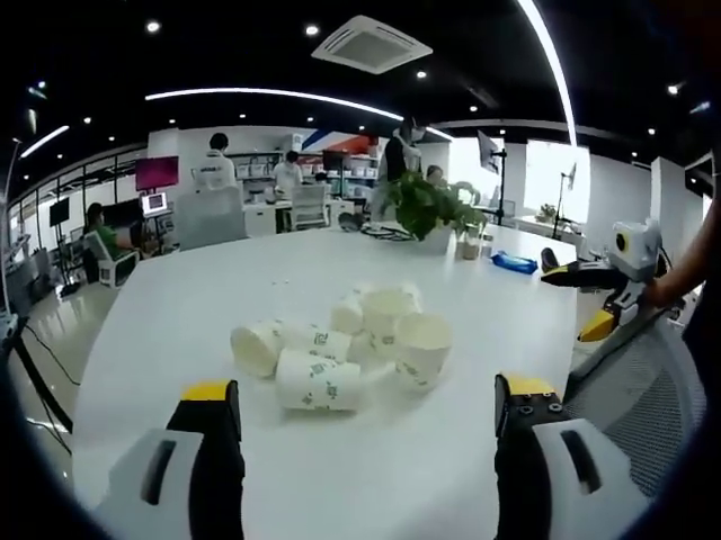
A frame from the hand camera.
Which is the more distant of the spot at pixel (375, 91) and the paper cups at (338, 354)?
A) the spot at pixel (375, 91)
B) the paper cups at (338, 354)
A)

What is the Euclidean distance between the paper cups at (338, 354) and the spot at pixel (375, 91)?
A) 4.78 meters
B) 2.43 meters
A)

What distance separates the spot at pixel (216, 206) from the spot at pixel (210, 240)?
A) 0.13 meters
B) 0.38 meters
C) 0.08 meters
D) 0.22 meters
D)

